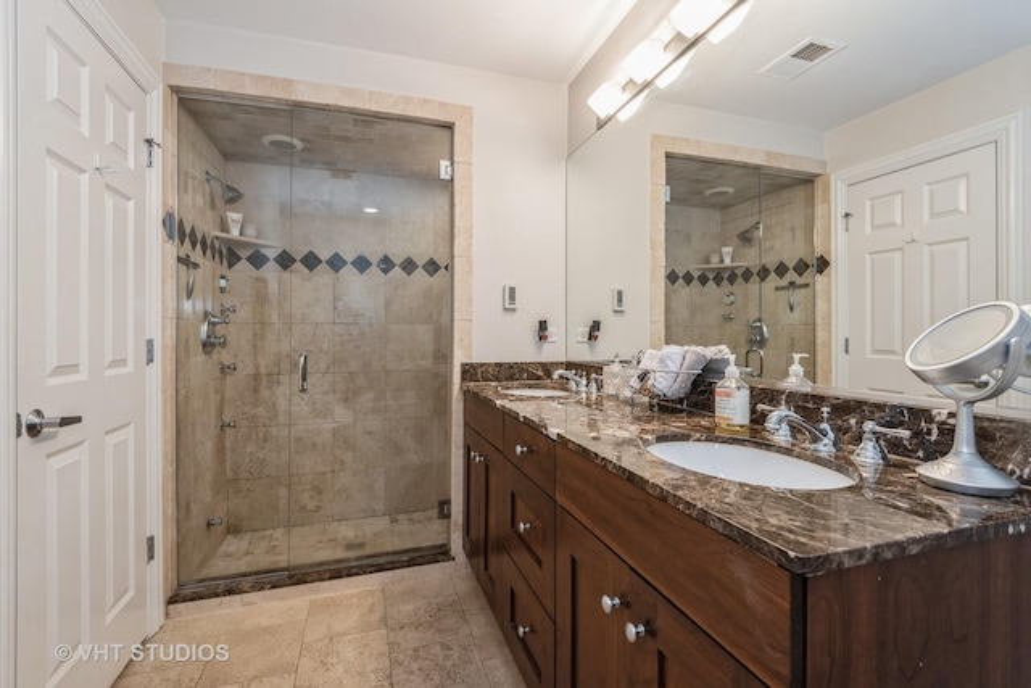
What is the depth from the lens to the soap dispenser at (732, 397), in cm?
118.1
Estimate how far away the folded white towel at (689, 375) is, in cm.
146.3
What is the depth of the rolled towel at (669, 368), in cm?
147.9
